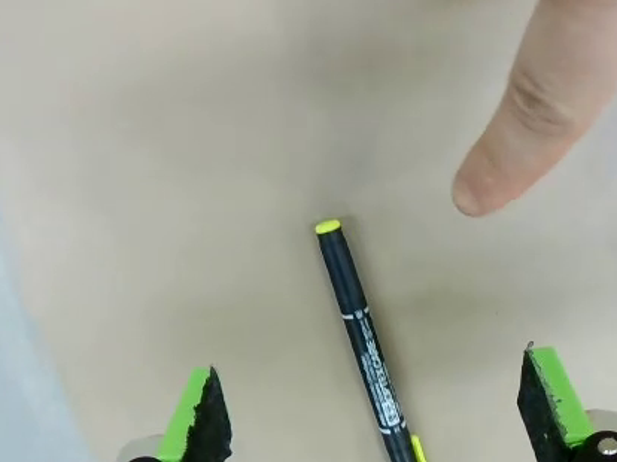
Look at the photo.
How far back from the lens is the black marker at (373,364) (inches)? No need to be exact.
roughly 8 in
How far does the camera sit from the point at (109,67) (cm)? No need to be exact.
roughly 20 cm
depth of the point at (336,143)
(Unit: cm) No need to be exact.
roughly 19 cm
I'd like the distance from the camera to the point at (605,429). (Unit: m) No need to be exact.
roughly 0.10 m
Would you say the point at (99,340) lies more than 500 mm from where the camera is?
no
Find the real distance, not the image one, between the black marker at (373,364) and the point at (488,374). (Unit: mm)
roughly 48 mm
